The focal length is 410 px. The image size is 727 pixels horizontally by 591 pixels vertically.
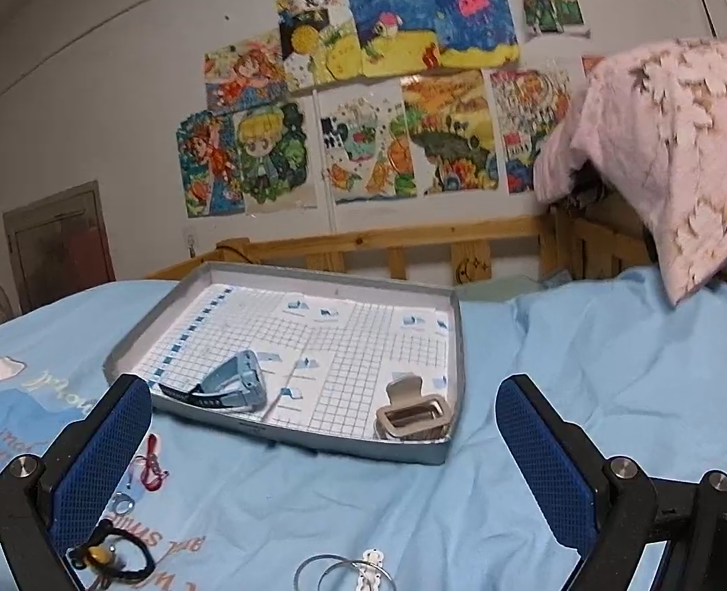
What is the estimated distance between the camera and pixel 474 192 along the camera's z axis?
1185 millimetres

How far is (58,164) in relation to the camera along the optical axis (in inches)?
58.00

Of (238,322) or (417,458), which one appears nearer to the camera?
(417,458)

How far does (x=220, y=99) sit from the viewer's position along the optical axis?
124.5cm

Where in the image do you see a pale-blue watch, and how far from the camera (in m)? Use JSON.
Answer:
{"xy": [227, 386], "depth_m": 0.363}

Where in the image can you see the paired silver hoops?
(344,589)

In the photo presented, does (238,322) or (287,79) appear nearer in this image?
(238,322)

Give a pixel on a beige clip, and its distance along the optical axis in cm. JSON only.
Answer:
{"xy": [414, 412], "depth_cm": 34.1}

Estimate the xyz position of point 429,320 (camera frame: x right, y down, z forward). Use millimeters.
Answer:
(81, 31, 500)

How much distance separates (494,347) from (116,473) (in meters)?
0.426

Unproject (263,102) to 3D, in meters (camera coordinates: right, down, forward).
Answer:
(-0.321, -0.634, 1.221)

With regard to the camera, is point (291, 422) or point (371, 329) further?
point (371, 329)

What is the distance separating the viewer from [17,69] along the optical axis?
1.389 m

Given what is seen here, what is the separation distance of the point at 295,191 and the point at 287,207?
0.199 feet

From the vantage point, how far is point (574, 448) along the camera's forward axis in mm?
74

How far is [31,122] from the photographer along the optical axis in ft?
4.765

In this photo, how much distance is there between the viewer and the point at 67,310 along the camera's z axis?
51.5 cm

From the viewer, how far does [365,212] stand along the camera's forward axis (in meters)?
1.267

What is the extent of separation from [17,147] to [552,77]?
2.495 m

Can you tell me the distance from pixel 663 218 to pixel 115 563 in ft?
2.095
